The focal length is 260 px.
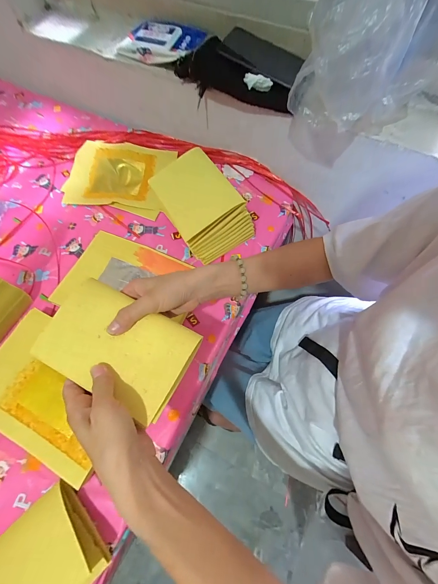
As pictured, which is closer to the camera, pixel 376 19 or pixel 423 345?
pixel 423 345

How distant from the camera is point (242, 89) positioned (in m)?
0.45

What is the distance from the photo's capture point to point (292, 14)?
1.459 feet

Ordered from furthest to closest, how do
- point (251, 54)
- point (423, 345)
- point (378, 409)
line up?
point (251, 54) → point (378, 409) → point (423, 345)

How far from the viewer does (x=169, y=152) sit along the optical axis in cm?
58.1

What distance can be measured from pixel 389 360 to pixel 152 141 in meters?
0.63

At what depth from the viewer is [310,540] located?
52.2 cm

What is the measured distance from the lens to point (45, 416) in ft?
1.20

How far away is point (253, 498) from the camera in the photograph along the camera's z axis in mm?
962

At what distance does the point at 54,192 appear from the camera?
0.56 metres

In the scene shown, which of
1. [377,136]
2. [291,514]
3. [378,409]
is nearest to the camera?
[378,409]

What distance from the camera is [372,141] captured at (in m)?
0.42

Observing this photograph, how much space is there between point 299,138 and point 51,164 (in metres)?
0.55

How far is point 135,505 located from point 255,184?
0.55 m

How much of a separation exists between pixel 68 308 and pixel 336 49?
0.44 metres

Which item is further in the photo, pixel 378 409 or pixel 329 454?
pixel 329 454

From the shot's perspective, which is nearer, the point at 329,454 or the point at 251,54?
the point at 329,454

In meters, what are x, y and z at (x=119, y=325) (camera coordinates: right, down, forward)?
(-0.111, 0.037, 0.287)

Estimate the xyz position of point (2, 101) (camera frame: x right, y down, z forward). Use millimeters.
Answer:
(-576, -507, 682)

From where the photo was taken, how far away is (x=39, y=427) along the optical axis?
358mm

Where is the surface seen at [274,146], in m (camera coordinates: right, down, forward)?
(0.118, -0.310, 0.545)

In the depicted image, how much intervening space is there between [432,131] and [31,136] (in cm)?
84.3

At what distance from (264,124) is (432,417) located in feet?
1.70
